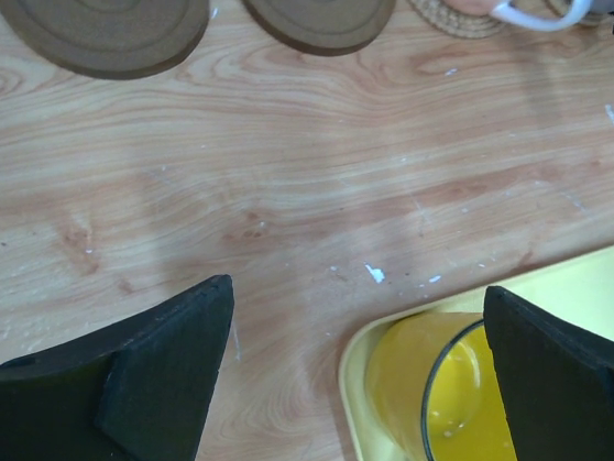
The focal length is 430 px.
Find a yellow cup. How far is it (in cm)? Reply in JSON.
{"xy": [416, 386], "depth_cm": 19.0}
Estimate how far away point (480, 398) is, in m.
0.268
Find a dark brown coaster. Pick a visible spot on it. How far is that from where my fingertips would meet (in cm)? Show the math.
Where the fingertips would meet: at (356, 290), depth ≈ 14.9 cm
Dark brown coaster: at (324, 12), depth ≈ 27.8 cm
Ahead = object depth − fingertip depth = 27.8 − 14.9 = 12.9 cm
Right of the fingertips ≈ -2.2 cm
Down from the fingertips ≈ -16.5 cm
Straight-line distance = √(ahead² + right² + down²) = √(12.9² + (-2.2)² + (-16.5)²) = 21.1 cm
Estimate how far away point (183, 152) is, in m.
0.247
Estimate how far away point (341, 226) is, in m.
0.272
